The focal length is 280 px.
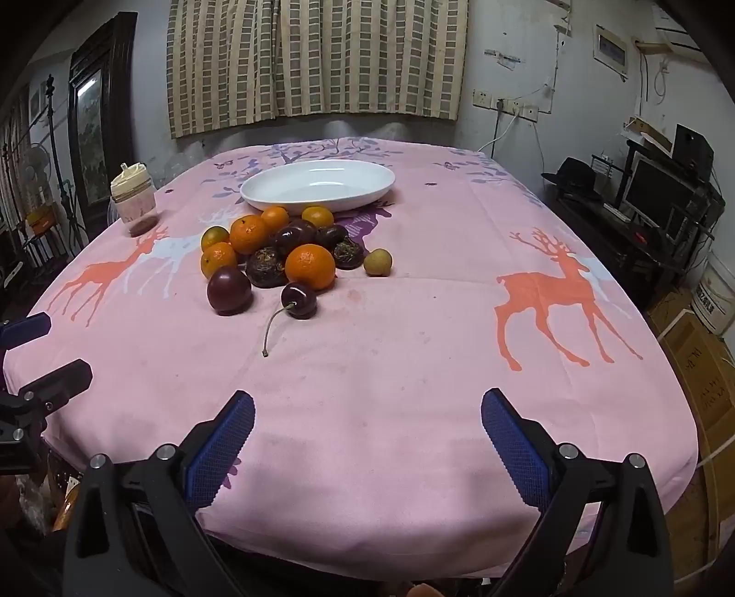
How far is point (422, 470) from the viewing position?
0.135 metres

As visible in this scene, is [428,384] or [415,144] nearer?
[428,384]

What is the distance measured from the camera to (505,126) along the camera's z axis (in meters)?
1.011

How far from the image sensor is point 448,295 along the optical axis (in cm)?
25.0

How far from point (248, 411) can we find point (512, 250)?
333mm

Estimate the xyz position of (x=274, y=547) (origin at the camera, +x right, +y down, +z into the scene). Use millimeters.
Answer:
(-48, 119, 101)

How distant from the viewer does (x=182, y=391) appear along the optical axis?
16.4cm

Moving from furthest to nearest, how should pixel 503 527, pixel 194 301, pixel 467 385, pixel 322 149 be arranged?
pixel 322 149, pixel 194 301, pixel 467 385, pixel 503 527

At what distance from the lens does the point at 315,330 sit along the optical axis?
218 millimetres

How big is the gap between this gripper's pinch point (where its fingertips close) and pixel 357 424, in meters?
0.040

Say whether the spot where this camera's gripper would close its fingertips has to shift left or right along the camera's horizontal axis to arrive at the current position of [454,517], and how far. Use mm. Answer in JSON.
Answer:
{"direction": "right", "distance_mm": 43}

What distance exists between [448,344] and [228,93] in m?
1.344

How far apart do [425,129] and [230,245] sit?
1.197 metres

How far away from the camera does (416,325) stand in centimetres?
22.3

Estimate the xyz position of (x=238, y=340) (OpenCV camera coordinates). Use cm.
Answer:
(-10.3, 2.2, 20.6)

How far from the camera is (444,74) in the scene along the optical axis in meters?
0.818

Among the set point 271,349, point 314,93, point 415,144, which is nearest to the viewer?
point 271,349

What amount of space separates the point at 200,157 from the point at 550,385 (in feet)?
5.560

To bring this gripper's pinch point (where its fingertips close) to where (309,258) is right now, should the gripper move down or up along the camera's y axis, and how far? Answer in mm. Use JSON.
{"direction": "up", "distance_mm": 82}

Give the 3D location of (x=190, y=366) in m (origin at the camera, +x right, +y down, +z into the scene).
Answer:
(-0.136, 0.041, 0.182)

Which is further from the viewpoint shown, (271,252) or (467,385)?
(271,252)

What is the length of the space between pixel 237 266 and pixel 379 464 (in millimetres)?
232

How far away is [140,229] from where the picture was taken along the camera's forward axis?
37.2 centimetres

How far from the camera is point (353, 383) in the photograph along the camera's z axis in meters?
0.180

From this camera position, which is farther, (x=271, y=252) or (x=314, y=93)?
(x=314, y=93)

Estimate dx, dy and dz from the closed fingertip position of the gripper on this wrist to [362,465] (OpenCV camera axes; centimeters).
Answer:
(-0.5, 4.5, 0.7)

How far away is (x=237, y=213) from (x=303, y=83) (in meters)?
0.900
